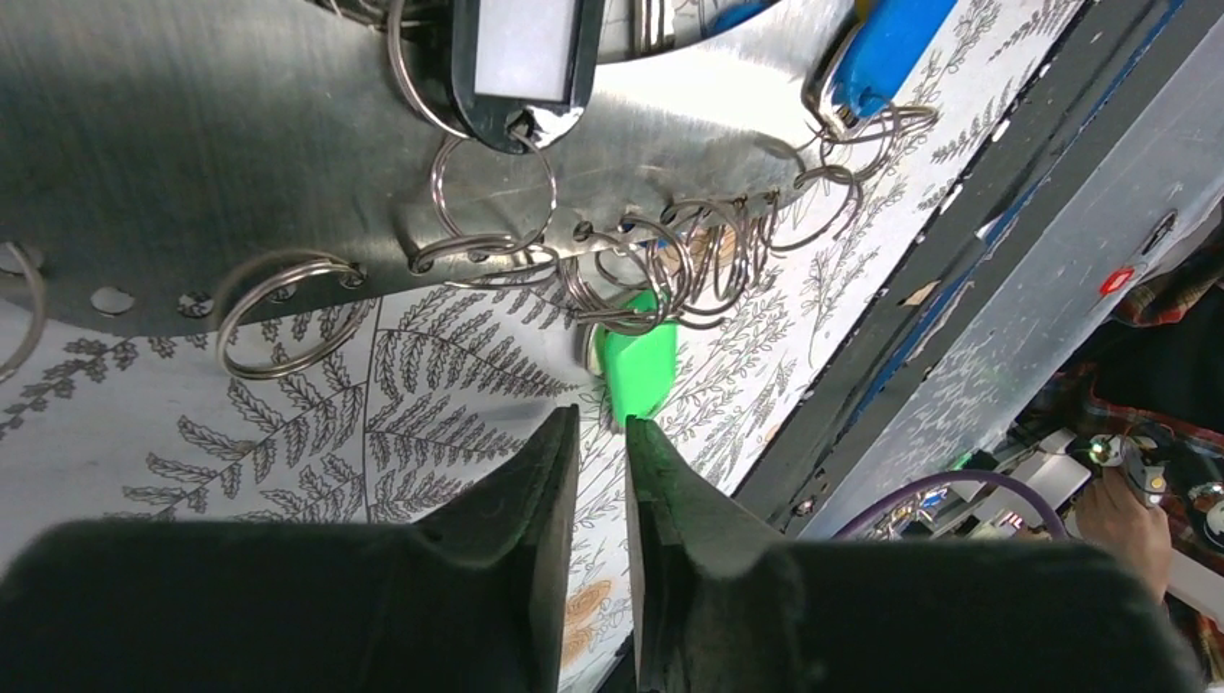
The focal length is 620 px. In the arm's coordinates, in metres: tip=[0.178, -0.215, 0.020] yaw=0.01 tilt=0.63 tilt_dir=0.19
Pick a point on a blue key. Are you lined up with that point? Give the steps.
Blue key: at (898, 29)
Spot straight below the gripper: (579, 401)
Gap right in the picture: about 0.073 m
Gap up in the picture: about 0.077 m
Picture right, in the arm's axes = (cos(yaw), sin(yaw)) = (cos(0.01), sin(0.01)) = (1.000, 0.010)
Picture up, in the arm's axes = (-sin(yaw), cos(yaw)) = (-0.010, 1.000)
Move = gap right * picture right + gap up * picture up = 0.073 * (1.000, 0.010) + 0.077 * (-0.010, 1.000) = (0.072, 0.078) m
Goal = tip + move = (0.178, -0.215) + (0.072, 0.078) = (0.250, -0.137) m
Length of the move = sqrt(0.072^2 + 0.078^2) = 0.106 m
Lined up (within 0.02 m)? 0.106 >= 0.02, so no
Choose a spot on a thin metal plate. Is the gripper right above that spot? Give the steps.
Thin metal plate: at (214, 140)
Spot straight below the gripper: (579, 401)
Gap right in the picture: about -0.051 m
Gap up in the picture: about 0.085 m
Picture right, in the arm's axes = (cos(yaw), sin(yaw)) = (cos(0.01), sin(0.01)) = (1.000, 0.010)
Picture up, in the arm's axes = (-sin(yaw), cos(yaw)) = (-0.010, 1.000)
Move = gap right * picture right + gap up * picture up = -0.051 * (1.000, 0.010) + 0.085 * (-0.010, 1.000) = (-0.052, 0.084) m
Goal = tip + move = (0.178, -0.215) + (-0.052, 0.084) = (0.126, -0.131) m
Length of the move = sqrt((-0.052)^2 + 0.084^2) = 0.099 m
Lined up (within 0.02 m)? 0.099 >= 0.02, so no
